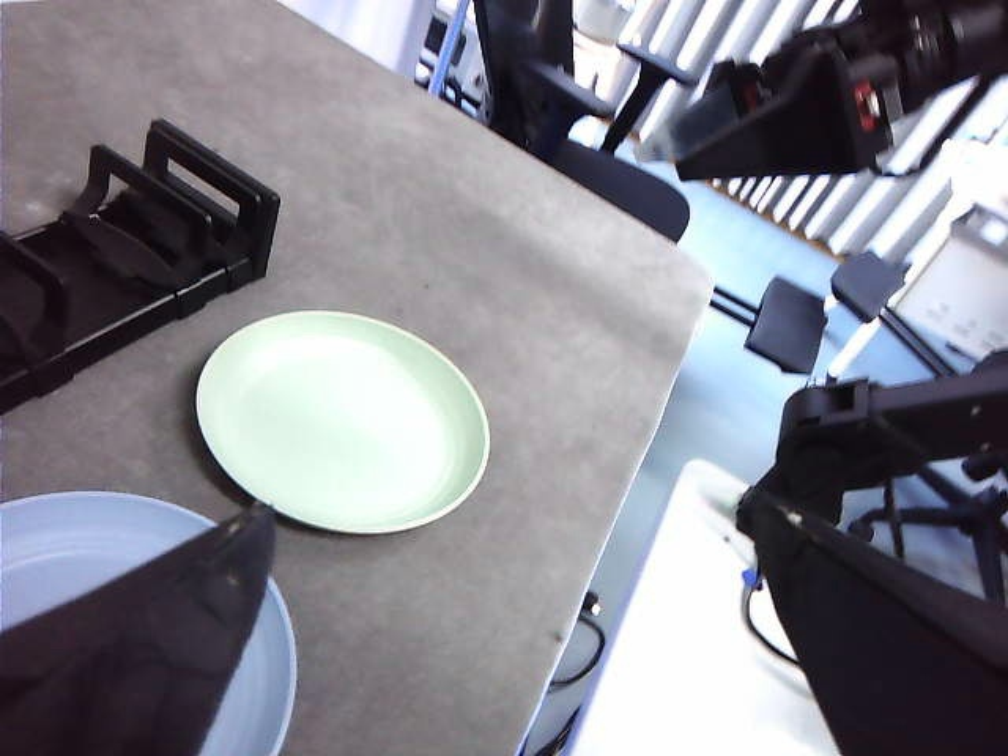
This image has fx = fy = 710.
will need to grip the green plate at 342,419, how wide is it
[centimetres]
20.0 centimetres
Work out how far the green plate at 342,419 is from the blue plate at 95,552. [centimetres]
17.8 centimetres
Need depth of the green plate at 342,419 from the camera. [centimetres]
51.6 centimetres
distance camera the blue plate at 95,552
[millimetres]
381 millimetres
